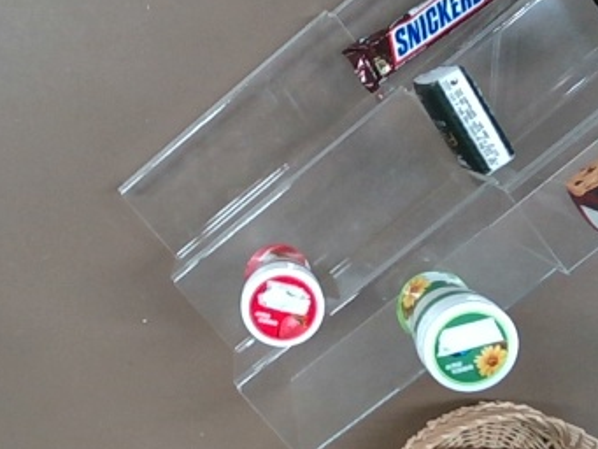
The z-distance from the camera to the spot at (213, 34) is 57.1 cm.
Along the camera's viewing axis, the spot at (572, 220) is 54.6 cm out.
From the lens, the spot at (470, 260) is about 55.7 cm away.
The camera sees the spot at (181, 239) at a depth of 59.9 cm.
